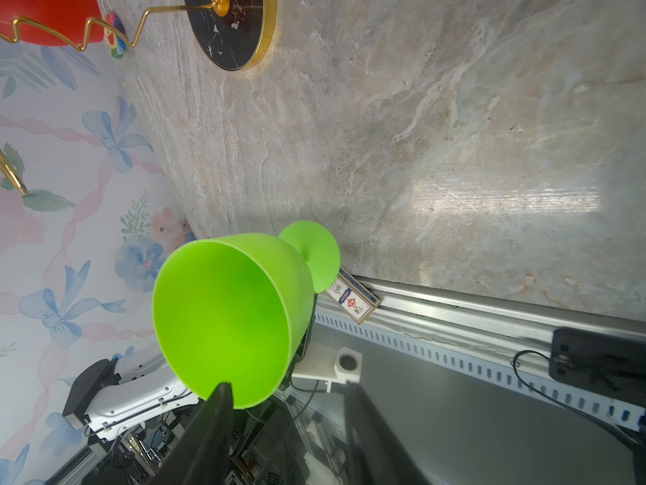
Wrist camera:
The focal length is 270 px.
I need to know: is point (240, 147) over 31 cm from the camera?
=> yes
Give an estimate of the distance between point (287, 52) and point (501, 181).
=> About 28.2 cm, straight-line.
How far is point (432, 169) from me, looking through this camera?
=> It's 32.2 cm away.
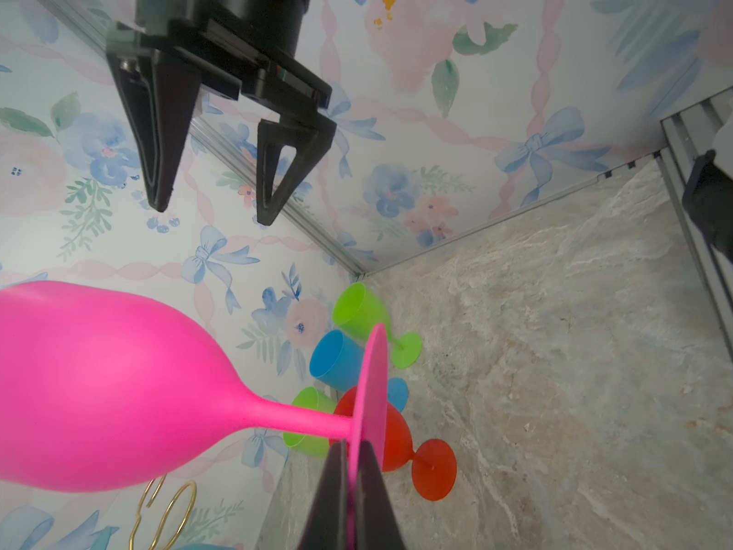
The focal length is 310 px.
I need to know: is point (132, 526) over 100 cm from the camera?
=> no
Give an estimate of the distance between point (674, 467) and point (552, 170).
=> About 47.8 cm, straight-line.
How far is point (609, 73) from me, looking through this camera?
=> It's 48.2 cm away.
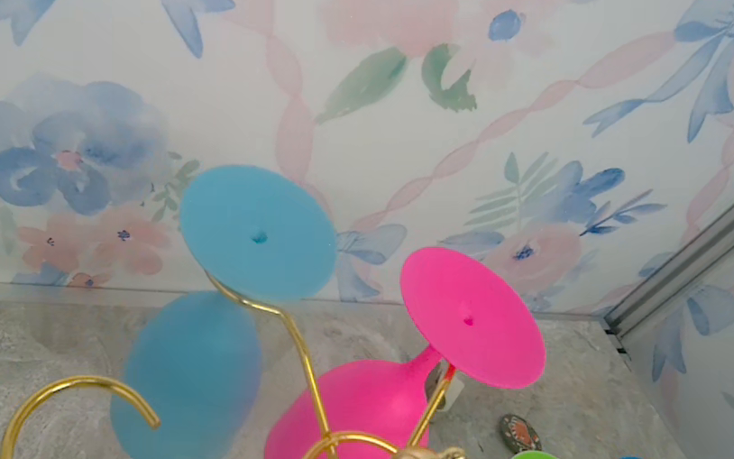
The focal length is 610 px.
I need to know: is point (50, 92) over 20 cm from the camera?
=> yes
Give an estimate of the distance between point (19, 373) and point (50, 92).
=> About 22.5 cm, straight-line.
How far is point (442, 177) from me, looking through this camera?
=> It's 65.4 cm away.
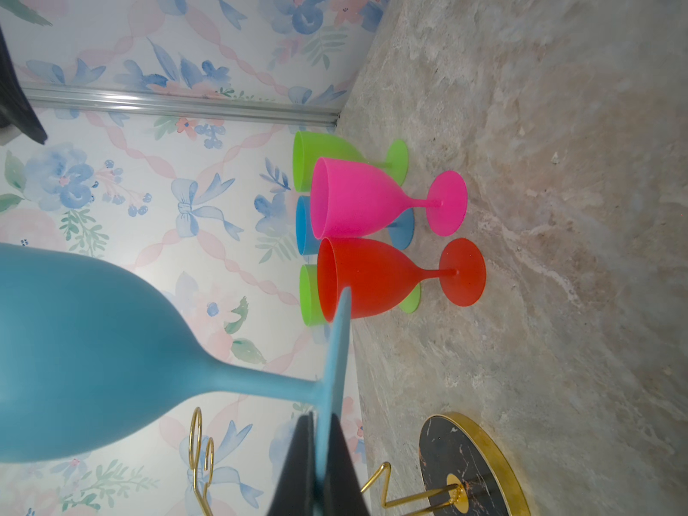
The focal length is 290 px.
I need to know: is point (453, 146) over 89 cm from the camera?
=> no
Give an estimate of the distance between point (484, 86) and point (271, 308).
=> About 57.1 cm, straight-line.
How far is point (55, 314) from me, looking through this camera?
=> It's 9.3 cm away.
